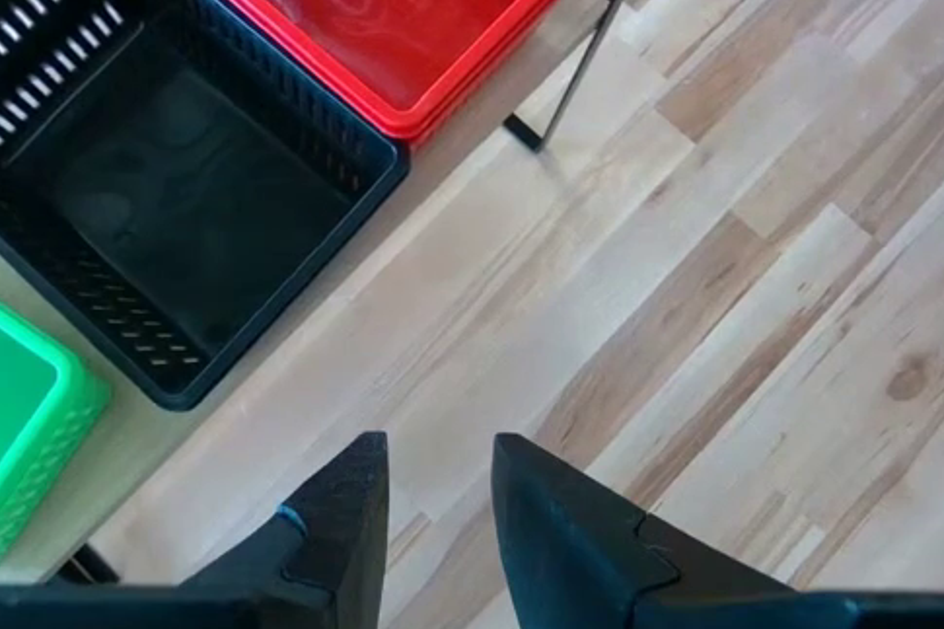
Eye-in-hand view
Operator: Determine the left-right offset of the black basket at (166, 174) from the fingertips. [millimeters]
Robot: Just about 106 mm left.
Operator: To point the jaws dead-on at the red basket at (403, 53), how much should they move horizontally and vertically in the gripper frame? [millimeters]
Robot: Shift 7 mm left and 84 mm up.
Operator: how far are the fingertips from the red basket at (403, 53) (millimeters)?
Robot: 208 mm from the fingertips.
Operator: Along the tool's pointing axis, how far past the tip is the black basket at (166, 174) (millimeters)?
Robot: 177 mm.
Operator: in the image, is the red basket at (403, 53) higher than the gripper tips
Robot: Yes.
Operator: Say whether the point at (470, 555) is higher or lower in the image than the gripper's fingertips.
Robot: The point at (470, 555) is lower in the image.
